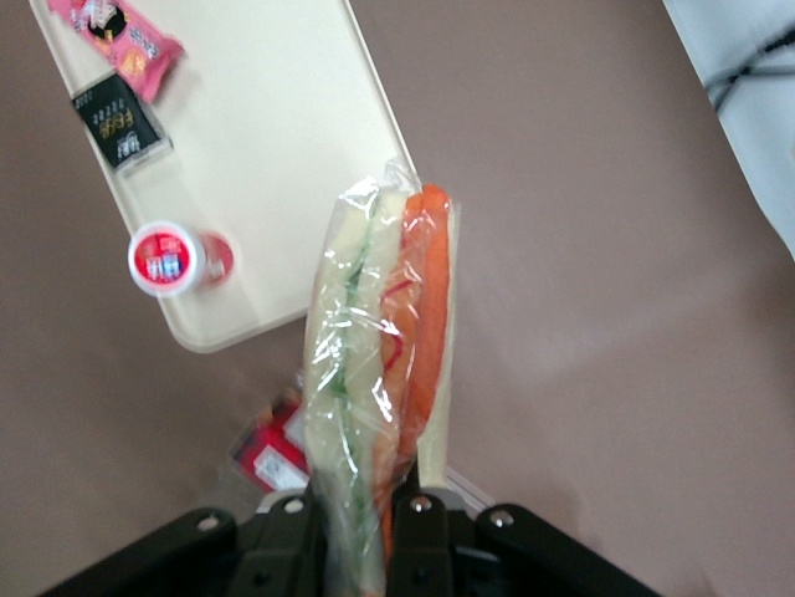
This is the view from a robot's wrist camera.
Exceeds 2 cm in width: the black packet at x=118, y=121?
yep
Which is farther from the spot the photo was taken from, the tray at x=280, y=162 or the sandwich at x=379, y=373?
tray
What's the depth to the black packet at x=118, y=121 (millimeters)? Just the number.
412
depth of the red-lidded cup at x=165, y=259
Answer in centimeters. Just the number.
36.7
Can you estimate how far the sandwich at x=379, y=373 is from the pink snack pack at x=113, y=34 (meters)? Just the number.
0.428
